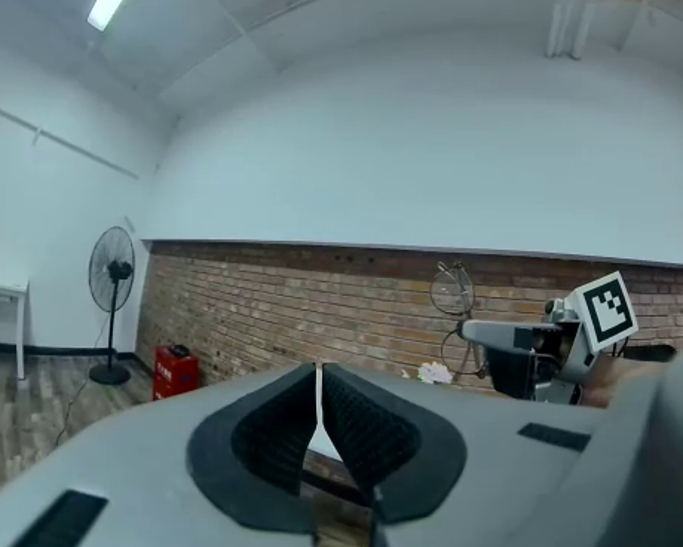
Input: How far from the camera would you say the point at (337, 136) is (m)? No need to be exact.
Output: 1.2
Input: Compute the depth of the point at (305, 130) in camera coordinates. I need it in m. No need to be exact.
Output: 1.3
Input: What's the difference between how far the point at (223, 94) is and how far the point at (299, 214) is from the camera (m)? No need to be exact.
Output: 0.5
Input: Compute the norm of the vector from the point at (223, 94) to the point at (337, 136). I need it in m. No need to be exact.
Output: 1.7
Input: what is the distance from camera to the point at (204, 143) minus the distance to the point at (333, 130)
I need it in m. No need to be exact.
Output: 0.5
Input: distance from camera to the point at (146, 314) (m)? No need to be exact.
Output: 1.8
